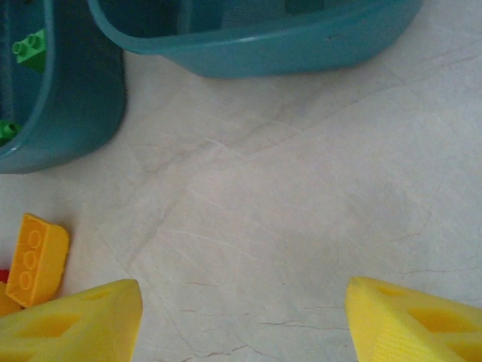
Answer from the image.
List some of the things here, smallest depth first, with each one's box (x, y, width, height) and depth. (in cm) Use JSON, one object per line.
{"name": "teal plastic bin", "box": [88, 0, 334, 78], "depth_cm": 11.1}
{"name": "teal plastic bin", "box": [0, 0, 125, 173], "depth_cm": 16.6}
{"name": "yellow toy brick", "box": [6, 214, 63, 93], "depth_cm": 21.6}
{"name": "green toy brick", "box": [12, 29, 35, 44], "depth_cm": 21.8}

